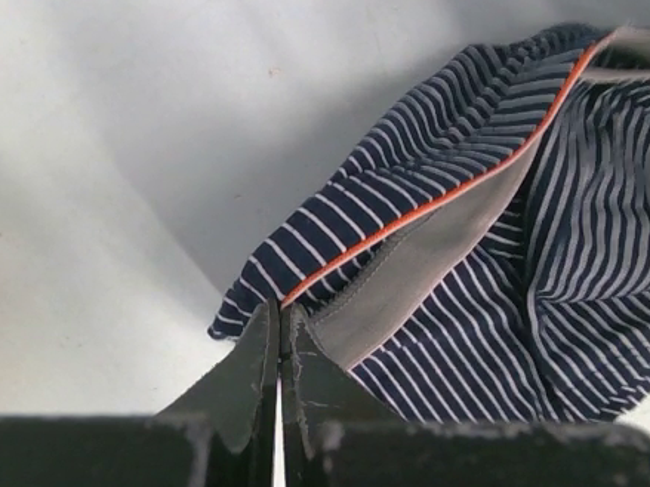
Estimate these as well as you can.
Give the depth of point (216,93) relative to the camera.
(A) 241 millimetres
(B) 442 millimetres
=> (A) 241 millimetres
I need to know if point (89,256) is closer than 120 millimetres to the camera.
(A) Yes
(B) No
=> (B) No
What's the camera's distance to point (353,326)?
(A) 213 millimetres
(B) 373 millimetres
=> (A) 213 millimetres
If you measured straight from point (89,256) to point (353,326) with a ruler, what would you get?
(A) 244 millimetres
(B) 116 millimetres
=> (B) 116 millimetres
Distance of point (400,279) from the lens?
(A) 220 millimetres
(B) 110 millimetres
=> (A) 220 millimetres
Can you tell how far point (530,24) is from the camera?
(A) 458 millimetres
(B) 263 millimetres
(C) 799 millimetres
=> (B) 263 millimetres
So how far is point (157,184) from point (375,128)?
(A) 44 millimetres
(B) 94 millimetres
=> (B) 94 millimetres
